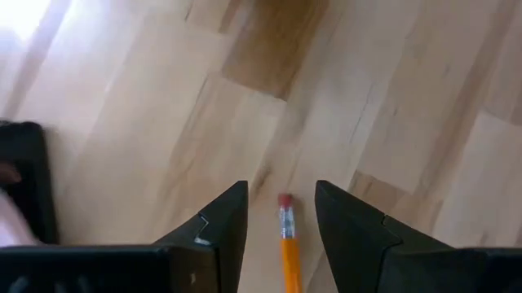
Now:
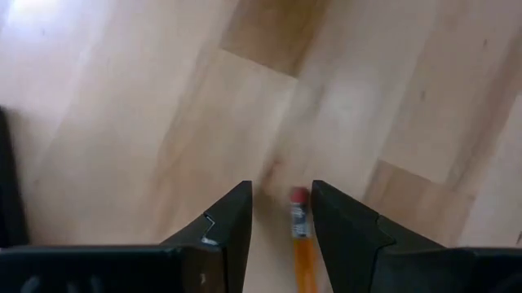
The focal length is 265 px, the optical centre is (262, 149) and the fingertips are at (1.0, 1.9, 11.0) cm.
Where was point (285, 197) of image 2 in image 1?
[275, 202]
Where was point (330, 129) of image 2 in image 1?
[314, 143]
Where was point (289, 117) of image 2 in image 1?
[278, 134]
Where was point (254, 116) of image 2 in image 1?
[249, 133]
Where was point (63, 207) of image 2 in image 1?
[88, 209]
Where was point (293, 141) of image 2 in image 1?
[281, 154]
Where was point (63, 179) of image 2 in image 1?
[89, 185]
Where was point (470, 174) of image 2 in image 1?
[439, 182]
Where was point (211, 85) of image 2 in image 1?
[213, 107]
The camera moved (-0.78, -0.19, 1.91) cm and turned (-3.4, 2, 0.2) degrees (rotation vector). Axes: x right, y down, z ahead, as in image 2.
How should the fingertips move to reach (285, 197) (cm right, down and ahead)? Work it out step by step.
Same point in image 1: (275, 202)
Lens distortion: small
Corrected for the turn = (275, 202) rotated by (3.4, -2, -0.2) degrees = (266, 186)
Shift in x = 266 − 285 = -19 px
Pixels from centre = 266 − 262 = 4 px
Depth = (focal length × move right − pixels from centre × move ahead) ÷ shift = (265 × (-0.78) − 4 × 1.91) ÷ (-19) = (-206.7 − 7.64) ÷ (-19) = -214.34 ÷ (-19) = 11.3 cm
Right of the camera = (x − centre x) × depth ÷ focal length = (285 − 262) × 11.3 ÷ 265 = 1.0 cm
Down from the camera = (y − centre y) × depth ÷ focal length = (197 − 149) × 11.3 ÷ 265 = 2.0 cm
From the fingertips = (right, down, depth) − fingertips = (1.0, 2.0, 11.3) − (1.0, 1.9, 11.0) = (0.0, 0.1, 0.3) cm
Between the fingers? yes
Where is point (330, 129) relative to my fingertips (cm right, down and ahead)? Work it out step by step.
Same point in image 1: (314, 143)
Lens distortion: small
Corrected for the turn = (314, 143) rotated by (3.4, -2, -0.2) degrees = (305, 127)
Shift in x = 305 − 330 = -25 px
Pixels from centre = 305 − 262 = 43 px
Depth = (focal length × move right − pixels from centre × move ahead) ÷ shift = (265 × (-0.78) − 43 × 1.91) ÷ (-25) = (-206.7 − 82.13) ÷ (-25) = -288.83 ÷ (-25) = 11.6 cm
Right of the camera = (x − centre x) × depth ÷ focal length = (330 − 262) × 11.6 ÷ 265 = 3.0 cm
Down from the camera = (y − centre y) × depth ÷ focal length = (129 − 149) × 11.6 ÷ 265 = -0.9 cm
From the fingertips = (right, down, depth) − fingertips = (3.0, -0.9, 11.6) − (1.0, 1.9, 11.0) = (2.0, -2.8, 0.6) cm
Between the fingers? no
